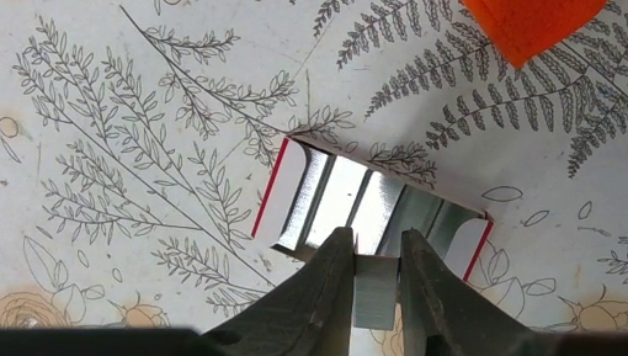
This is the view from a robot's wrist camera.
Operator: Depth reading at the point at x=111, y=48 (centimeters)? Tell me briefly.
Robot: The depth is 19.5 centimeters.
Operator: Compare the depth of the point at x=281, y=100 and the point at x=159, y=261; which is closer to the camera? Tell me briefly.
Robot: The point at x=281, y=100 is closest.
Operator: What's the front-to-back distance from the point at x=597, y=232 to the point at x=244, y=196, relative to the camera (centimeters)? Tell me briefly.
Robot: Just about 3.4 centimeters.
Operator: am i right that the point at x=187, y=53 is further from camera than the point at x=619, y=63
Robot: yes
